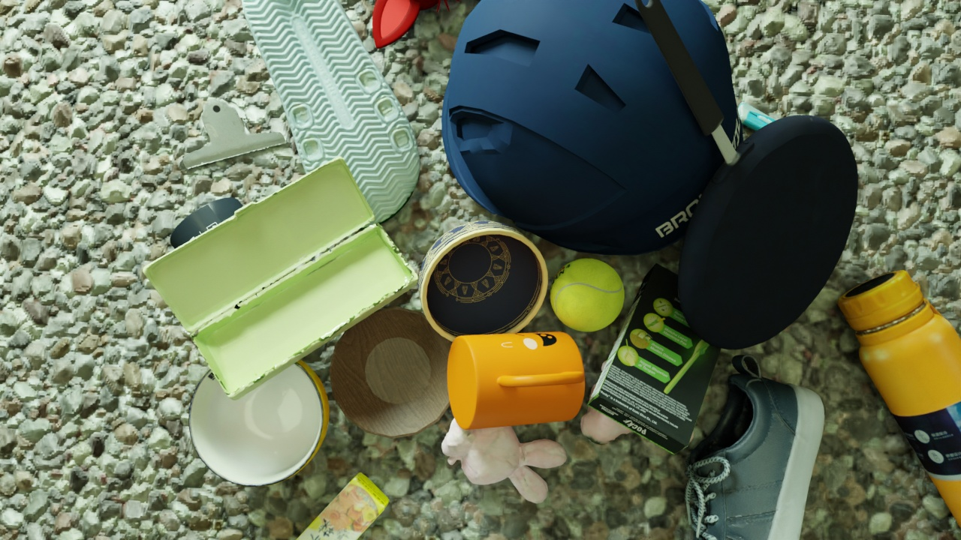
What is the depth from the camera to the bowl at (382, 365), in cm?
63.1
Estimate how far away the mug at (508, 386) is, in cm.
57.2
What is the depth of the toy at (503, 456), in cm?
61.5
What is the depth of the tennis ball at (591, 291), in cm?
61.1
